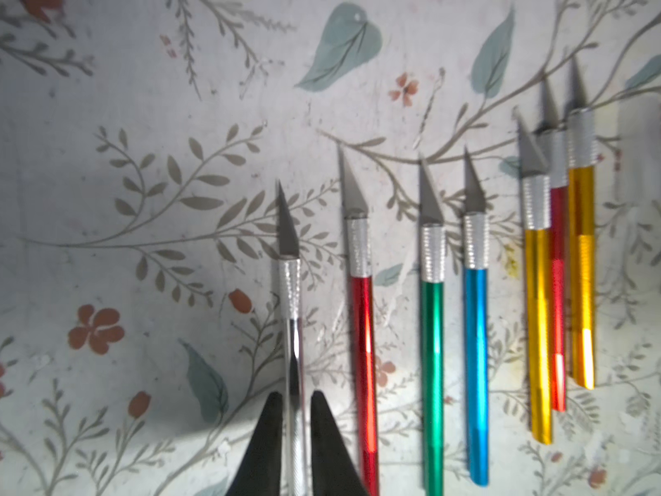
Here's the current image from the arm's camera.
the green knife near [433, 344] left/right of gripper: right
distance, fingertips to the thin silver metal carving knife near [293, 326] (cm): 2.5
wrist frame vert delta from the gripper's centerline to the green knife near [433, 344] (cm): up 0.8
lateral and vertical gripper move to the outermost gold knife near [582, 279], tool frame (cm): right 12.4 and up 2.3
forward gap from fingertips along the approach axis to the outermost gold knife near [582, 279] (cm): 3.8
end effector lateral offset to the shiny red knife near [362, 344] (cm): right 2.6
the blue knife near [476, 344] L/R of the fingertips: right
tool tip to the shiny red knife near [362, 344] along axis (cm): 1.5
